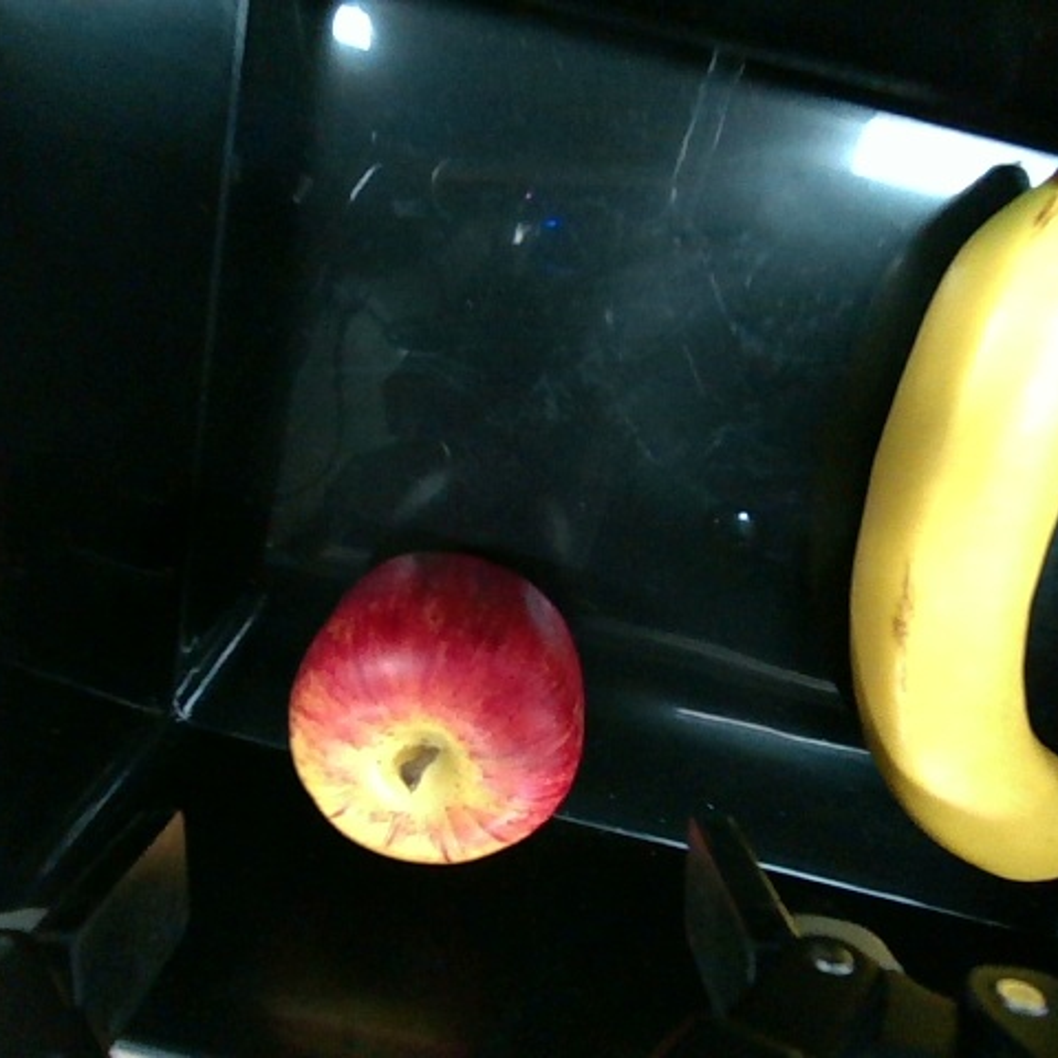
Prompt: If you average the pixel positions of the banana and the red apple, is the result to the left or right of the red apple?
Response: right

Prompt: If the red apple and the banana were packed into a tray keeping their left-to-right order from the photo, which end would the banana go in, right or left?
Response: right

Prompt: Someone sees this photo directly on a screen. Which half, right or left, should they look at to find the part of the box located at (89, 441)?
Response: left

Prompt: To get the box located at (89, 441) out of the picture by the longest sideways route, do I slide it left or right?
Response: right

